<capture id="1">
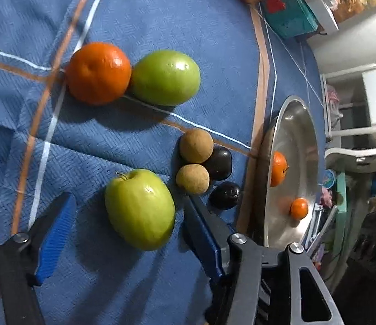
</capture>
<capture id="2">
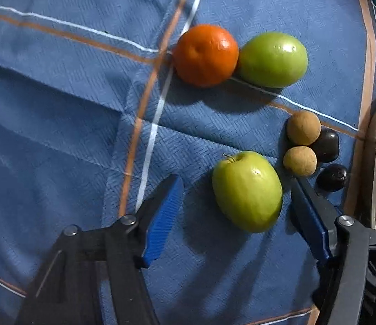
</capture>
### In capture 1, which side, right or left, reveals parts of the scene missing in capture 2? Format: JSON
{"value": "right"}

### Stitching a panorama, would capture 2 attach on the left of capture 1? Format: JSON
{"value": "yes"}

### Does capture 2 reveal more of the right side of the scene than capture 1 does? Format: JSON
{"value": "no"}

